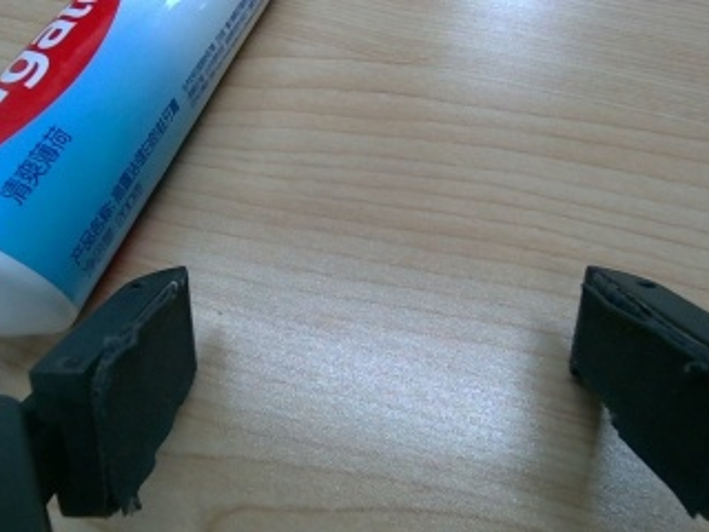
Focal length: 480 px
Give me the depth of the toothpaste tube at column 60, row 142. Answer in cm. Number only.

9.1

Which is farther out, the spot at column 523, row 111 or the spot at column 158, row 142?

spot at column 523, row 111

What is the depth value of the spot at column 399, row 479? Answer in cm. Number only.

9.6

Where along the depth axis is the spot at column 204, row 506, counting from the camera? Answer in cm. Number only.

9.3

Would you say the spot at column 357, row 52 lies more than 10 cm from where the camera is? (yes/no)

yes

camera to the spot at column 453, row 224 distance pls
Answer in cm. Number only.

12.3

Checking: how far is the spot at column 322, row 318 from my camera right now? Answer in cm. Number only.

11.1

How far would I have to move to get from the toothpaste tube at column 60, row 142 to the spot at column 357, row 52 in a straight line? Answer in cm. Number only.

9.5

